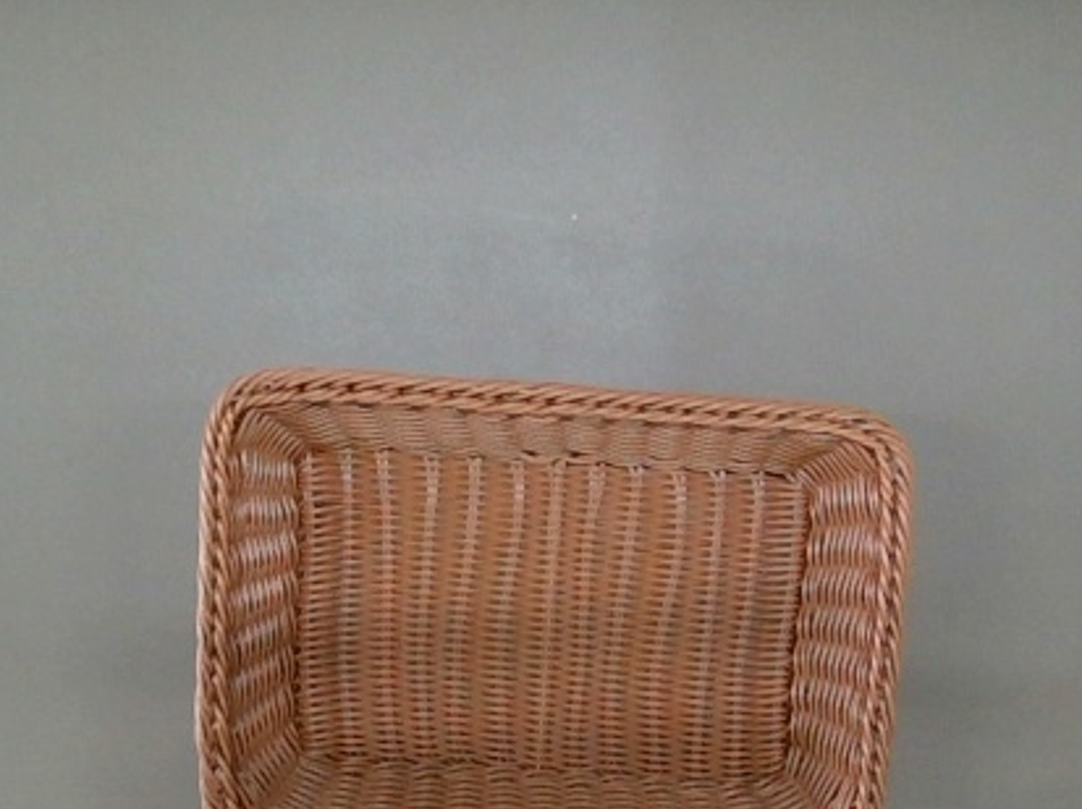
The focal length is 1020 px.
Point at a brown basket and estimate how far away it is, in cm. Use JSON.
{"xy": [527, 627], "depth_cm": 55.4}
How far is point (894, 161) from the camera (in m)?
0.532
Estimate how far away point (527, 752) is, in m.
0.562
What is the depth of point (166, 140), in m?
0.526
